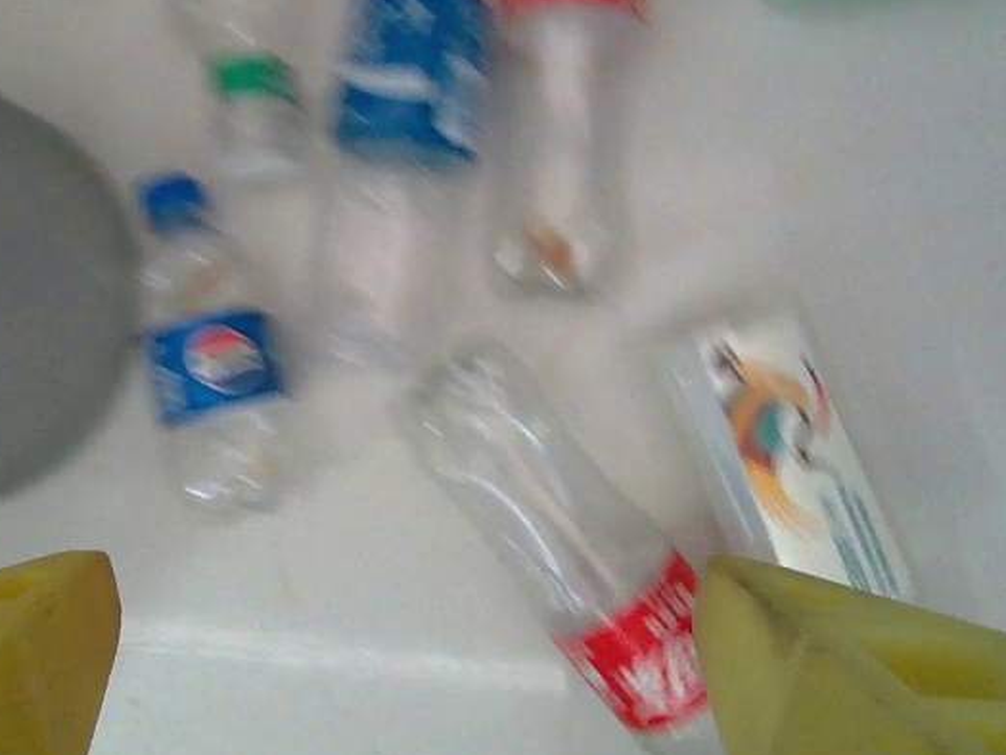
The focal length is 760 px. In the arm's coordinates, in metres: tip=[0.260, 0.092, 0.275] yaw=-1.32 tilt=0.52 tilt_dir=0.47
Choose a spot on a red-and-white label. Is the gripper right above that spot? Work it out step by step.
Red-and-white label: at (640, 662)
Spot straight below the gripper: (472, 425)
Offset right in the image ~ 0.064 m
Offset up in the image ~ -0.086 m
Image right, in the arm's axes = (cos(yaw), sin(yaw)) = (cos(-1.32), sin(-1.32)) = (0.248, -0.969)
Image up, in the arm's axes = (-sin(yaw), cos(yaw)) = (0.969, 0.248)
Move = offset right * image right + offset up * image up = 0.064 * (0.248, -0.969) + (-0.086) * (0.969, 0.248) = (-0.067, -0.083) m
Goal = tip + move = (0.260, 0.092) + (-0.067, -0.083) = (0.193, 0.009) m
Distance to move = sqrt((-0.067)**2 + (-0.083)**2) = 0.107 m
Lined up (within 0.02 m)? 0.107 >= 0.02, so no
